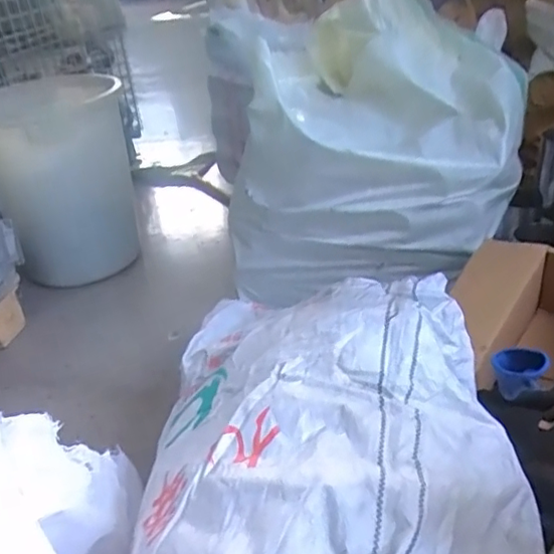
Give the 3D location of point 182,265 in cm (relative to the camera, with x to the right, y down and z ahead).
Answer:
(-26.5, -3.1, 164.6)

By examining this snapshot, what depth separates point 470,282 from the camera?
938 millimetres

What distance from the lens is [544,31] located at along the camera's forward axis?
1.50m

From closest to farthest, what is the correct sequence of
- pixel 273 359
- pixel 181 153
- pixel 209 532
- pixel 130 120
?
1. pixel 209 532
2. pixel 273 359
3. pixel 130 120
4. pixel 181 153

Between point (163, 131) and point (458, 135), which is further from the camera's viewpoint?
point (163, 131)

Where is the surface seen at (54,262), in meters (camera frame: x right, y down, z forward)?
(-0.571, -0.036, 1.504)

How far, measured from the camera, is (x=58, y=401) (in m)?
1.14

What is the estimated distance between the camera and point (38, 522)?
2.075ft

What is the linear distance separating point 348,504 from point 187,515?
0.553 feet

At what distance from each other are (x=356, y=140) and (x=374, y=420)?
609 millimetres

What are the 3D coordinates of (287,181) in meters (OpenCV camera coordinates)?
(0.018, -0.173, 1.065)

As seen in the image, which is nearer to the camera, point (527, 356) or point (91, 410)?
point (527, 356)

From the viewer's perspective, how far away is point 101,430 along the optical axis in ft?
3.70

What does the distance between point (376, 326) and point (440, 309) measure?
0.415ft

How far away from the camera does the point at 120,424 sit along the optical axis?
1.13m

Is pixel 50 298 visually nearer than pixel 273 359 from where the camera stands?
No

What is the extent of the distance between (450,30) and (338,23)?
0.656ft

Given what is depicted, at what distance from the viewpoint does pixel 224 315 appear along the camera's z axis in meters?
1.05

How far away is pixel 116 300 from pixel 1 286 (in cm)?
38.8

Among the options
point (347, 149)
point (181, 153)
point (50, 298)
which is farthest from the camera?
point (181, 153)

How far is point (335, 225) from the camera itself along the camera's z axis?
1103 mm

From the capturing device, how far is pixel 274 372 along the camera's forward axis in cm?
67.2

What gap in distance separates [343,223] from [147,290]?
731 mm
